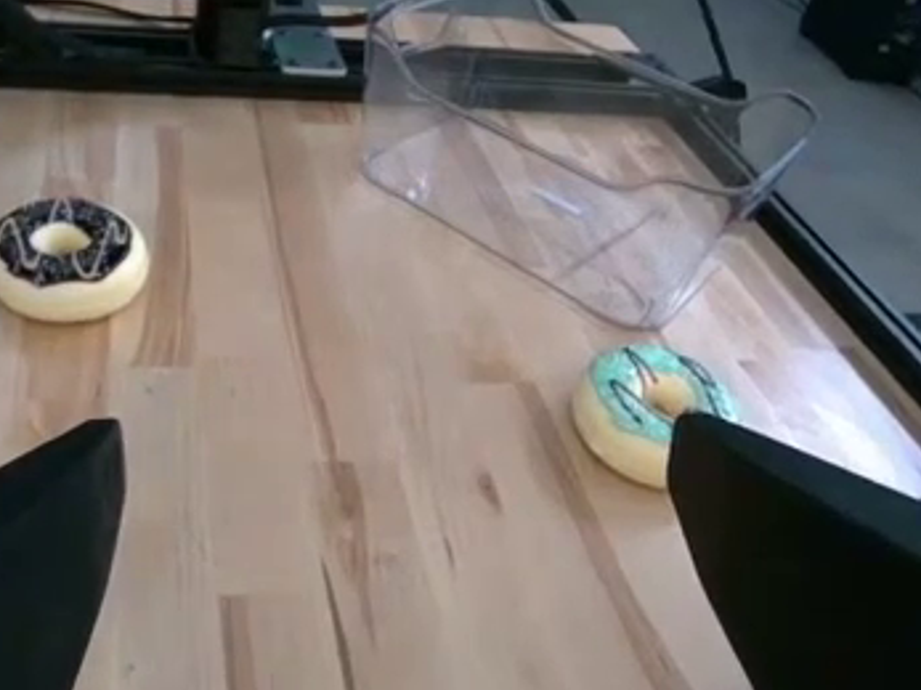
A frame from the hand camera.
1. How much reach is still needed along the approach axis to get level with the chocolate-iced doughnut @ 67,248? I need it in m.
0.337
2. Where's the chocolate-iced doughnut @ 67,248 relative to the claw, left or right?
left
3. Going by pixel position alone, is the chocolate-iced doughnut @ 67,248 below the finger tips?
no
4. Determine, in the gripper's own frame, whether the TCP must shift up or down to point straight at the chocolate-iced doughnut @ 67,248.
down
